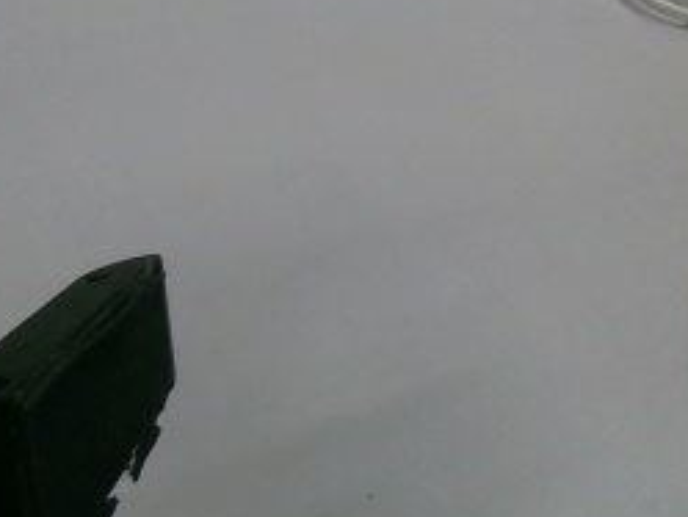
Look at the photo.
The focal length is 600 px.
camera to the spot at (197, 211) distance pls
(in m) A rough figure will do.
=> about 0.22 m
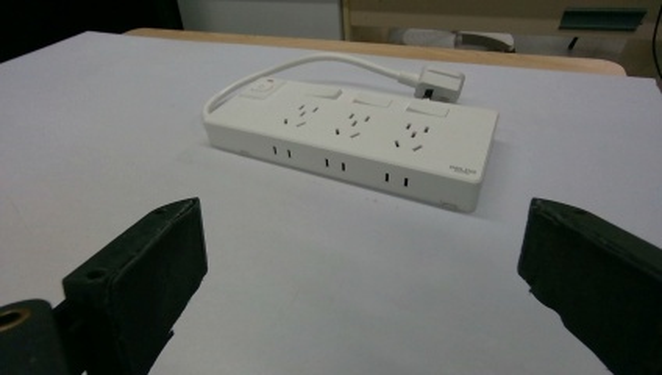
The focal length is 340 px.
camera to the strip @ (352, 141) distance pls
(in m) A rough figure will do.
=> about 0.23 m
